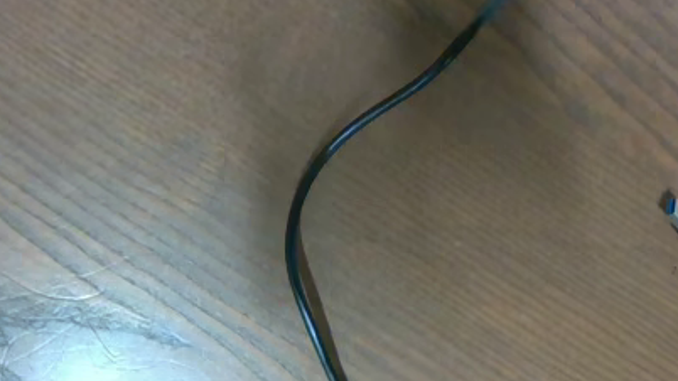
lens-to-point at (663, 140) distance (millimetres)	280
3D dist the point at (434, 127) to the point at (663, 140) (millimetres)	122
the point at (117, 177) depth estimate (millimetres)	233
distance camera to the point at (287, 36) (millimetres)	250
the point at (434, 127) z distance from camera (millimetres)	259
